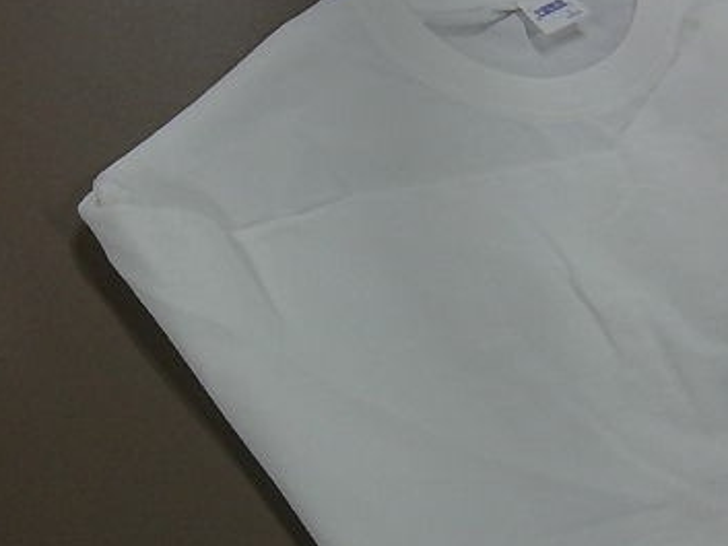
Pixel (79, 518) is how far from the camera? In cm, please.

33.6 cm

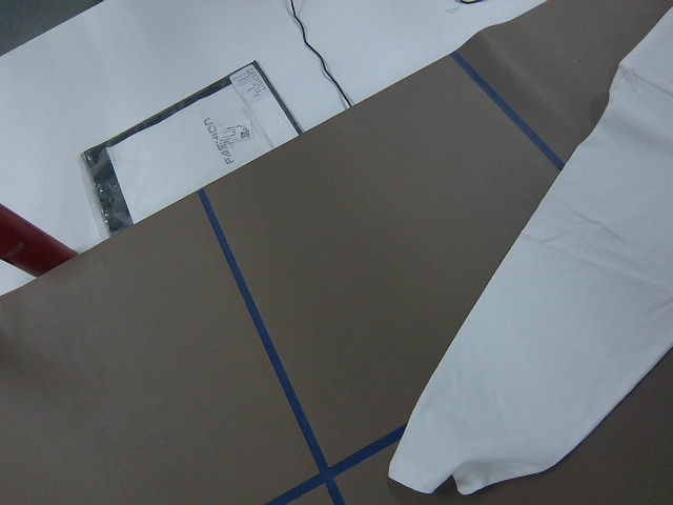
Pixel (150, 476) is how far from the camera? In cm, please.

51.8 cm

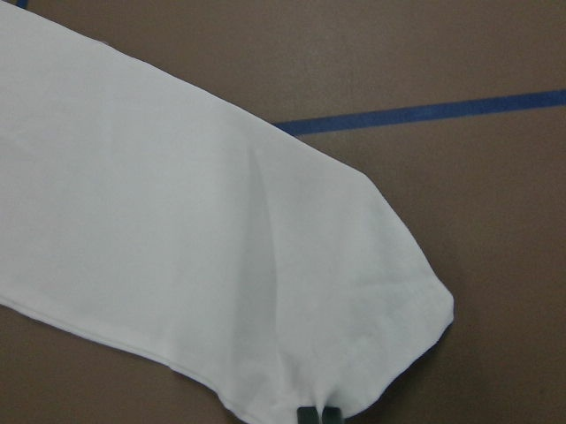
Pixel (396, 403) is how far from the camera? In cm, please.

18.9 cm

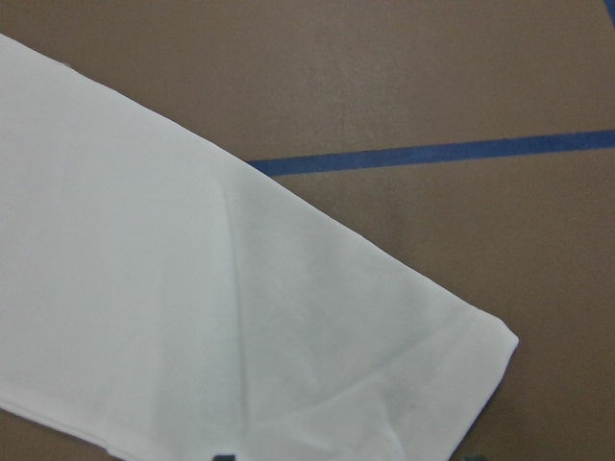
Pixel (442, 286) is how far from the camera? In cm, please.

20.0 cm

